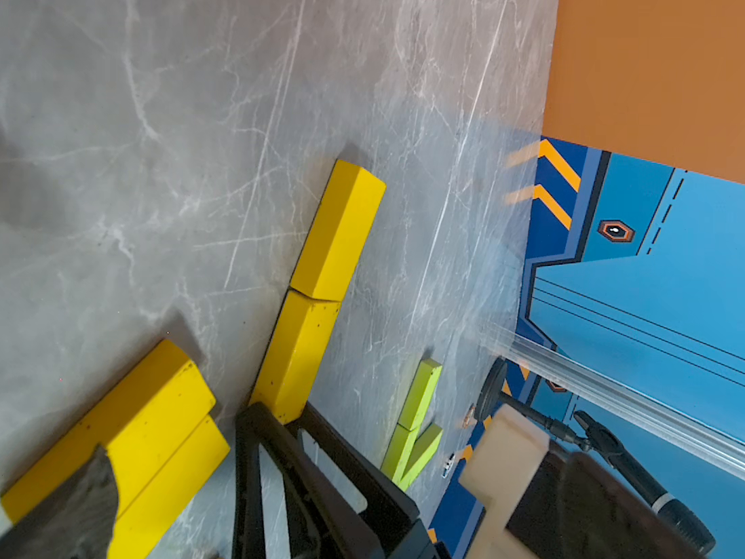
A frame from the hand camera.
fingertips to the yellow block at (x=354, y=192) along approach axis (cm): 12.9
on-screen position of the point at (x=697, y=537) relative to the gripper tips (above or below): below
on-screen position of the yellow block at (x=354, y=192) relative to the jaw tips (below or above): above
